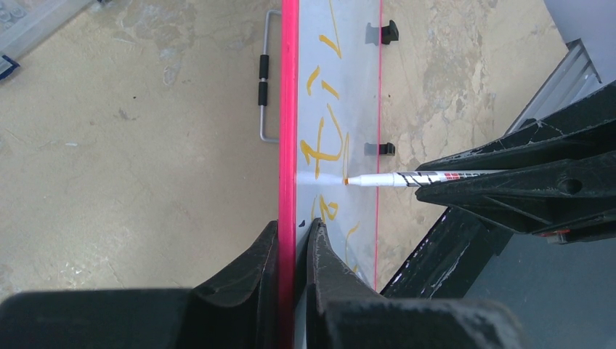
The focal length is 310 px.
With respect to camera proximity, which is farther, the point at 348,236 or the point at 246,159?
the point at 246,159

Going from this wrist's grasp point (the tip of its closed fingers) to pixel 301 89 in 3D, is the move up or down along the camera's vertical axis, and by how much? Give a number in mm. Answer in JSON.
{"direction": "up", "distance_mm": 59}

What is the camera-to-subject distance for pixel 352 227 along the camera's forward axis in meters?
0.229

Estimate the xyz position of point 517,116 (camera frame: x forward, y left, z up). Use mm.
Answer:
(517, -342, 101)

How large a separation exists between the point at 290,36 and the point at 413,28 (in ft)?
1.265

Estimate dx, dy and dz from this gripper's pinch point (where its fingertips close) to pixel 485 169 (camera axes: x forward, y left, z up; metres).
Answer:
(0.038, -0.112, 0.029)

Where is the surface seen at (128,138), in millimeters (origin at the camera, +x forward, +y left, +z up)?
(312, 186, 39)

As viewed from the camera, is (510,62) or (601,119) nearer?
(601,119)

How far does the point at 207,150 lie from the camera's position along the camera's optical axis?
0.339 m

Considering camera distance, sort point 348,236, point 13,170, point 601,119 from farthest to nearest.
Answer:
point 13,170 > point 348,236 > point 601,119

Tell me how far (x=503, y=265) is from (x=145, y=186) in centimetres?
52.9

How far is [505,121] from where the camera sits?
1.660 ft

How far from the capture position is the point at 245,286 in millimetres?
77

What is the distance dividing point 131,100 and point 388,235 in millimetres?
347

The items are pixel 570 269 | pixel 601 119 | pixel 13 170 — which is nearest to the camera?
pixel 601 119

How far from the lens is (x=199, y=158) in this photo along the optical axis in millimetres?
337

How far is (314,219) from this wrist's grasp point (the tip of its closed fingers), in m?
0.013

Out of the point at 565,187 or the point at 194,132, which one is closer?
the point at 565,187

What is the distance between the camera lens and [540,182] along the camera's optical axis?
16.2 cm

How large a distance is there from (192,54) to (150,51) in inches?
1.61

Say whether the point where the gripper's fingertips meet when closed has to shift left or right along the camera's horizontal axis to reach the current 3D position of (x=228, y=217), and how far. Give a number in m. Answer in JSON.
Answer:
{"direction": "left", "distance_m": 0.086}

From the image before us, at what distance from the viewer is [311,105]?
0.445 feet

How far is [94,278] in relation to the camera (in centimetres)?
30.5

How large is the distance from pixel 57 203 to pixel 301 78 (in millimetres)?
298

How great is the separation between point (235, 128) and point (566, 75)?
0.592 meters

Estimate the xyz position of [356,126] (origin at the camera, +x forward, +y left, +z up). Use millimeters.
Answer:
(237, -33, 39)

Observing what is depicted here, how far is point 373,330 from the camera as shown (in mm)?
33
